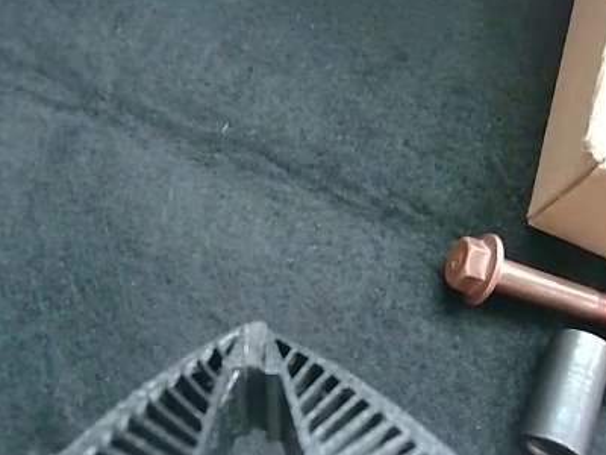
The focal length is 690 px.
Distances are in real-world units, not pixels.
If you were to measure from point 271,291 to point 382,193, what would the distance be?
4.7 cm

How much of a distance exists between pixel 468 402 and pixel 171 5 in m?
0.15

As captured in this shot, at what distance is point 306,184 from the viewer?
0.20 m

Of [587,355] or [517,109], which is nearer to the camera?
[587,355]

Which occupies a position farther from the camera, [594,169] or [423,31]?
[423,31]

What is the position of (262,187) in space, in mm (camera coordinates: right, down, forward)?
(-11, -11, 194)

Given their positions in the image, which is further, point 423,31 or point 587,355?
point 423,31

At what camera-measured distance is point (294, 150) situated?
0.663 feet

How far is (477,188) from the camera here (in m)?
0.21

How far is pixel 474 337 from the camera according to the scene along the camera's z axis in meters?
0.19

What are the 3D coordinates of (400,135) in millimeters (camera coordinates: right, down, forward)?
(30, -28, 214)

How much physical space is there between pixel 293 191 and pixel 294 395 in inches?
3.70

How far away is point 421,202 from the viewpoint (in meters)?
0.20

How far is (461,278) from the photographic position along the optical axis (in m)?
0.18

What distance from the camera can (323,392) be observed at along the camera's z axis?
112mm

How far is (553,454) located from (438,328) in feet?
0.14

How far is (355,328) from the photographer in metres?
0.18

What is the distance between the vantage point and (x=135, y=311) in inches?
6.70

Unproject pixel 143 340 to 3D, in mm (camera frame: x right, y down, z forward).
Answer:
(-39, 27, 167)

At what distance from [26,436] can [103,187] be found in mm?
65

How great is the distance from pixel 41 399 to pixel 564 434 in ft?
0.41
